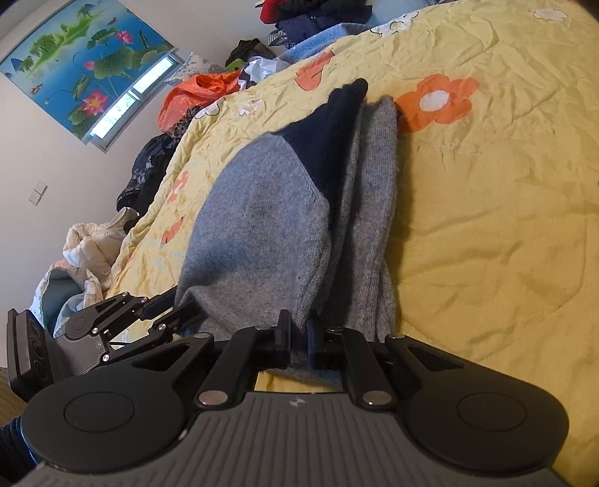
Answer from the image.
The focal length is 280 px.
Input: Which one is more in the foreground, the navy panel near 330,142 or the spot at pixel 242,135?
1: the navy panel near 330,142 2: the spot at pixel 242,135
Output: 1
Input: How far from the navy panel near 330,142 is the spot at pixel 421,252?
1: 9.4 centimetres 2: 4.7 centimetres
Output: 1
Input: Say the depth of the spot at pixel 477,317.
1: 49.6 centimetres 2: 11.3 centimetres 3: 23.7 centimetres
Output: 2
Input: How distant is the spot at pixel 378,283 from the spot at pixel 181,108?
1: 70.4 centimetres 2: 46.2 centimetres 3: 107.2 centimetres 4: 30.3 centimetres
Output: 3
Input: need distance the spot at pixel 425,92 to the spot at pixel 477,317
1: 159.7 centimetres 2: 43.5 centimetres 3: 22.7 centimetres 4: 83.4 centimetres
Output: 3
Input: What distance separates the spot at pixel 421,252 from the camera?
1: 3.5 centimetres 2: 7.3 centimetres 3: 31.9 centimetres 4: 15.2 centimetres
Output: 4
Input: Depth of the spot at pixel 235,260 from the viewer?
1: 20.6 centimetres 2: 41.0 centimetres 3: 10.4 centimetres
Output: 1
